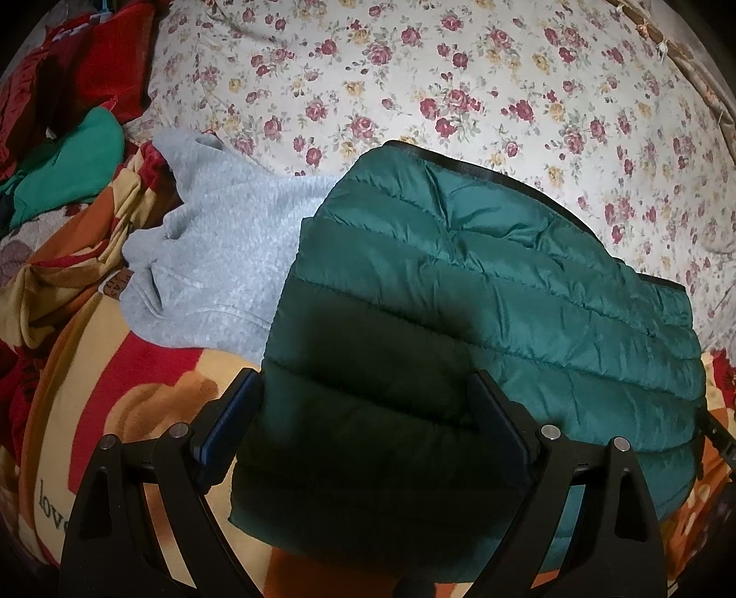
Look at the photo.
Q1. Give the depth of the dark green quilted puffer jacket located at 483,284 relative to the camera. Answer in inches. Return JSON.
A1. {"estimate_in": 5.6}

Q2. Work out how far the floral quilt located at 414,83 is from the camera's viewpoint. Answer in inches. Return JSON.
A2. {"estimate_in": 10.0}

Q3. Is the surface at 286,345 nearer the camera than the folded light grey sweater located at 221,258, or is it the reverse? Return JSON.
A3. {"estimate": "surface at 286,345"}

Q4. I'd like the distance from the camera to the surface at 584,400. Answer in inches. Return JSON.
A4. {"estimate_in": 4.5}

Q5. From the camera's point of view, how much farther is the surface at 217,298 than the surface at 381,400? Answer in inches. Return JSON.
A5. {"estimate_in": 2.4}

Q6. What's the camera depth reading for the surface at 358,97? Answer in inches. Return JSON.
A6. {"estimate_in": 10.7}

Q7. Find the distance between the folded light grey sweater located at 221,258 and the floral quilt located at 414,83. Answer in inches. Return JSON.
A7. {"estimate_in": 11.3}

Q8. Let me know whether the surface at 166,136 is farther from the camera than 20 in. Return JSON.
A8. {"estimate": false}

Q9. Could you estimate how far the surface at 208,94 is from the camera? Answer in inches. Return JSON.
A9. {"estimate_in": 11.0}

